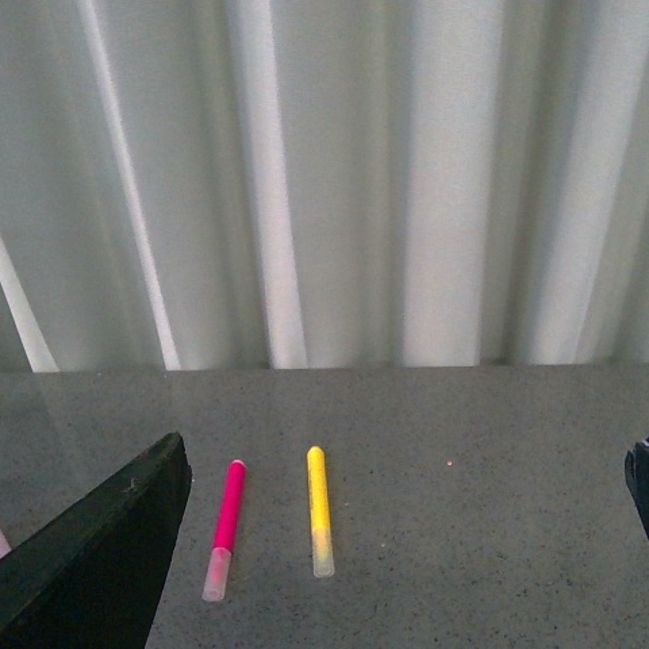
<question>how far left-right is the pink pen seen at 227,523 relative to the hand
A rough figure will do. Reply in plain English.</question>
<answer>11 centimeters to the left or so.</answer>
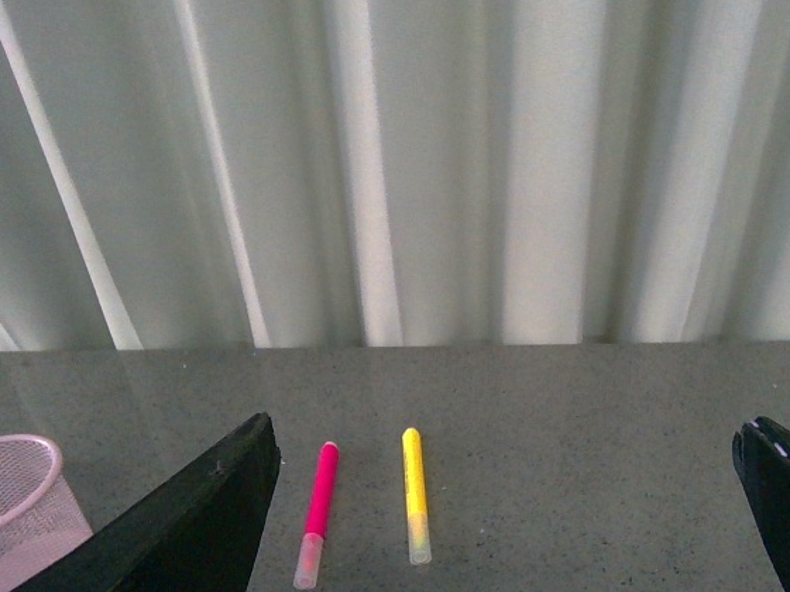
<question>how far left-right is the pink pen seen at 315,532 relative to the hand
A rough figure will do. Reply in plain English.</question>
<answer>11 centimeters to the left or so.</answer>
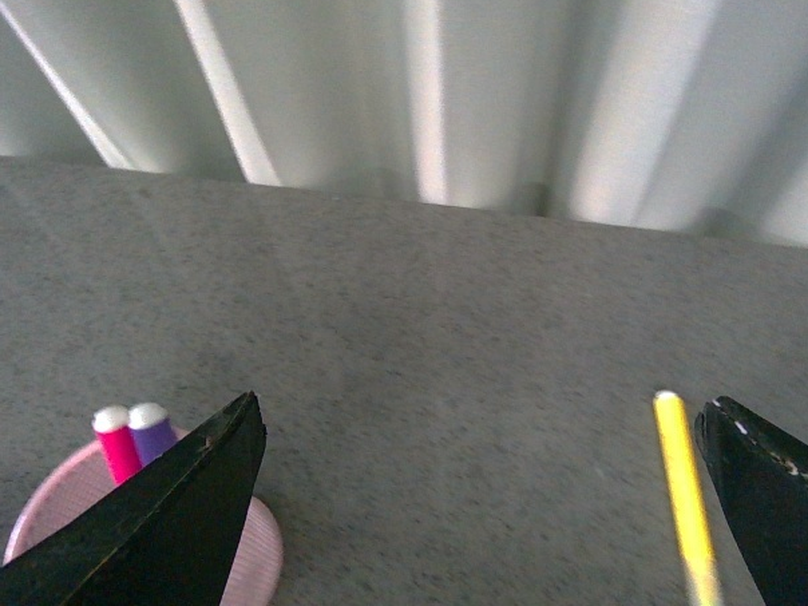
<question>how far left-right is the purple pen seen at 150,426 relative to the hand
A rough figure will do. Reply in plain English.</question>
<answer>13 centimeters to the left or so.</answer>
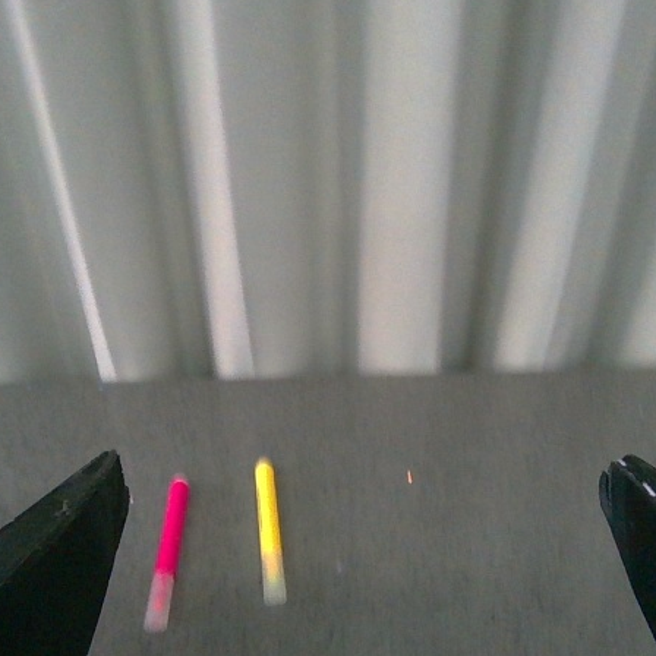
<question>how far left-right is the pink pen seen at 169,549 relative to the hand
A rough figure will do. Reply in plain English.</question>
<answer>11 centimeters to the left or so.</answer>
